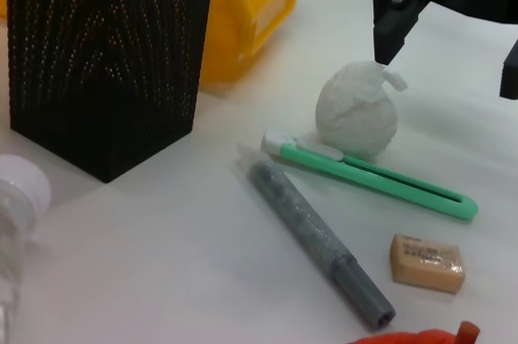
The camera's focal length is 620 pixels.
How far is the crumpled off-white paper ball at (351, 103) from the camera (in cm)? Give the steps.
Real span ~ 4.8 cm
Opposite edges: (321, 92), (397, 122)
Apparent span = sqrt((397 - 321)**2 + (122 - 92)**2) = 82 px
Distance from the camera = focal length * real span / apparent span = 620 * 4.8 / 82 = 36.3 cm
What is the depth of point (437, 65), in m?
0.539
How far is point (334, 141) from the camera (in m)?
0.367
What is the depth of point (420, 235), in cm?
33.3
